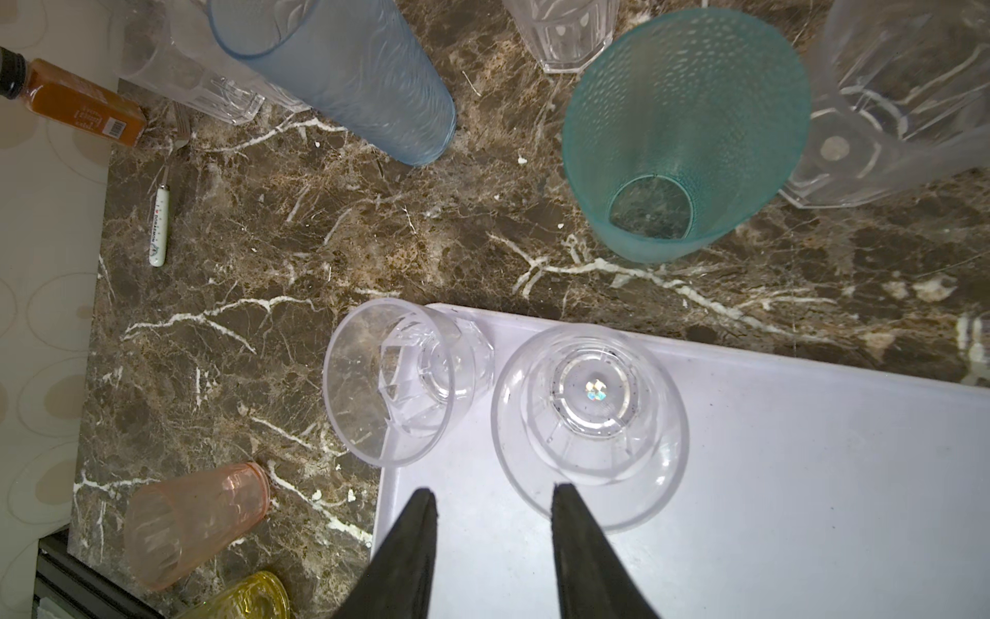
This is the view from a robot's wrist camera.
If the image is given a quarter turn counterclockwise, would the teal tumbler at (675, 162) end up above or below the blue tumbler at (342, 52)?
a) below
b) above
b) above

Which side of the frame should the arm head for if it wants to touch the blue tumbler at (342, 52): left or right?
a) right
b) left
b) left

Suppose the teal tumbler at (675, 162) and a cup placed at the exact middle of the image trade positions. Which way does the teal tumbler at (675, 162) travel, left or right?
a) left
b) right
a) left

To move the tray at (826, 512) to the centre of the picture, should it be slid right or left?
a) right
b) left
b) left

